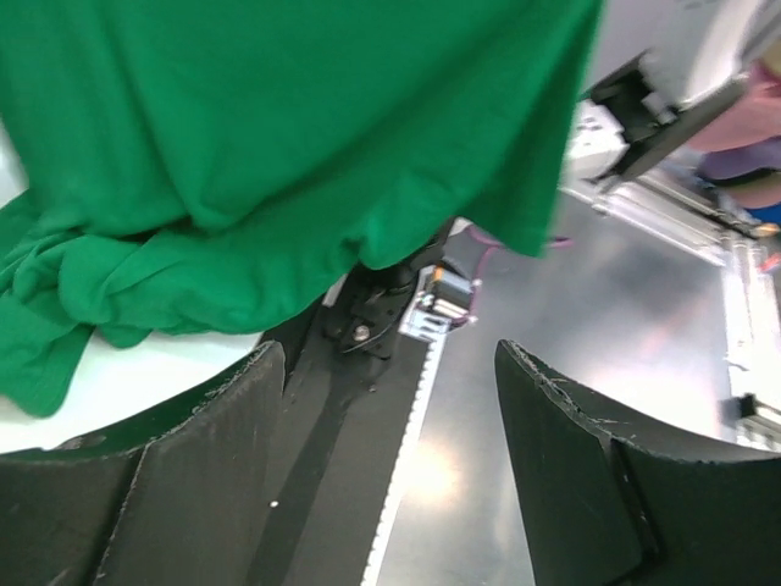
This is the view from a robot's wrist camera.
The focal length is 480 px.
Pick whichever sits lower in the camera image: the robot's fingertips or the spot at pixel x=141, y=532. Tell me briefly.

In the camera image, the spot at pixel x=141, y=532 appears lower than the robot's fingertips.

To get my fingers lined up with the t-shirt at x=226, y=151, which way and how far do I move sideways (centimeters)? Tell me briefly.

It comes to 11.0 cm to the left.

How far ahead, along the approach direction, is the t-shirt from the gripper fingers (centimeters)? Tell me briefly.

Roughly 19.6 cm ahead of the tips.

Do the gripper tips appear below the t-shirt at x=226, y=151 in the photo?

Yes.

